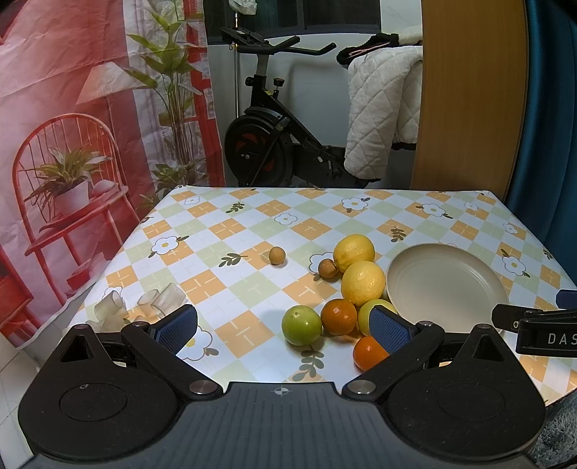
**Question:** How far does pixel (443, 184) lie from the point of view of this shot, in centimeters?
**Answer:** 69.5

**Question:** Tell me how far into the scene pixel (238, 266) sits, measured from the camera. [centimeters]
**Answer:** 42.2

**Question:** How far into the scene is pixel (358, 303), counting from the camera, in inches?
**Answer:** 12.4

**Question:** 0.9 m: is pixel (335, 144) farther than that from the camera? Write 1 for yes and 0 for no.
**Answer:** 1

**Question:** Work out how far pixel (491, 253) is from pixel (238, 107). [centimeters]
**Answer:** 160.0

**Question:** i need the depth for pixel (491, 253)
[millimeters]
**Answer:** 392

